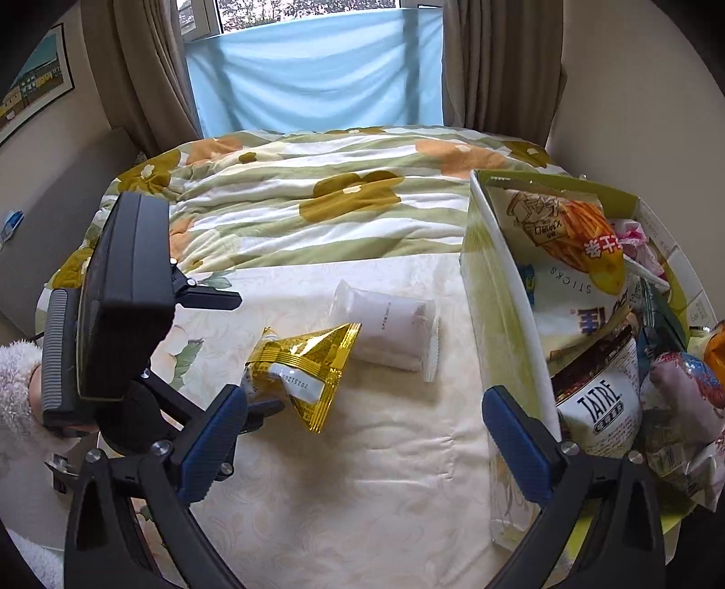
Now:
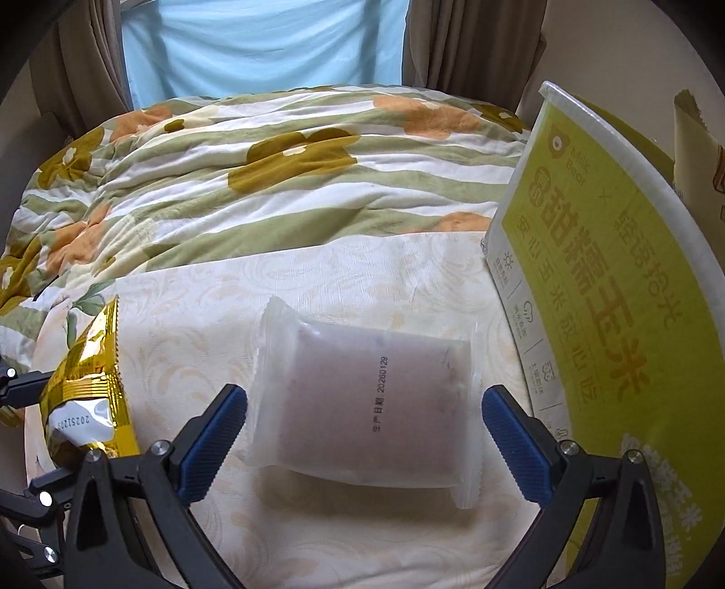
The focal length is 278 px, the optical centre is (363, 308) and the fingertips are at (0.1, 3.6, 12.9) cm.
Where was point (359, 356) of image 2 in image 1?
[379, 302]
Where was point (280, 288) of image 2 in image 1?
[346, 279]
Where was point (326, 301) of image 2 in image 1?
[368, 285]
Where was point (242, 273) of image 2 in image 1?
[324, 271]
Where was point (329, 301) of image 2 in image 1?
[370, 285]
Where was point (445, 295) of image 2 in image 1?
[433, 286]
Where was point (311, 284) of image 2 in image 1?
[361, 278]
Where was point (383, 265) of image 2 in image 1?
[401, 270]
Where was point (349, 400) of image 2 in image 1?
[372, 318]
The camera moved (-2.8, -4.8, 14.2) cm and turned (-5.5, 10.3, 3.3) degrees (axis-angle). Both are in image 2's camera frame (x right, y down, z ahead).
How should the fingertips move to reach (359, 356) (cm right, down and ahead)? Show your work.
In image 1: (379, 302)
Lens distortion: small
Corrected for the turn = (379, 302) rotated by (5.5, -10.3, -3.3) degrees = (328, 276)
Parallax in y = 276 - 356 = -80 px
Pixels from centre = 276 - 308 = -32 px
Depth = (focal length * move down - pixels from centre * move ahead) / parallax = (278 * (-4.8) - (-32) * 14.2) / (-80) = (-1334.4 - (-454.4)) / (-80) = -880 / (-80) = 11.0 cm
Right of the camera = (x - centre x) * depth / focal length = (359 - 363) * 11.0 / 278 = -0.2 cm
Down from the camera = (y - centre y) * depth / focal length = (356 - 308) * 11.0 / 278 = 1.9 cm
From the fingertips = (right, down, depth) - fingertips = (-0.2, 1.9, 11.0) - (0.1, 3.6, 12.9) = (-0.3, -1.7, -1.9) cm
Between the fingers? no
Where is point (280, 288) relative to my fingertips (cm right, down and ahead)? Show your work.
In image 1: (346, 279)
Lens distortion: small
Corrected for the turn = (346, 279) rotated by (5.5, -10.3, -3.3) degrees = (292, 253)
Parallax in y = 253 - 288 = -35 px
Pixels from centre = 253 - 308 = -55 px
Depth = (focal length * move down - pixels from centre * move ahead) / parallax = (278 * (-4.8) - (-55) * 14.2) / (-35) = (-1334.4 - (-781)) / (-35) = -553.4 / (-35) = 15.8 cm
Right of the camera = (x - centre x) * depth / focal length = (280 - 363) * 15.8 / 278 = -4.7 cm
Down from the camera = (y - centre y) * depth / focal length = (288 - 308) * 15.8 / 278 = -1.1 cm
From the fingertips = (right, down, depth) - fingertips = (-4.7, -1.1, 15.8) - (0.1, 3.6, 12.9) = (-4.8, -4.7, 2.9) cm
Between the fingers? no
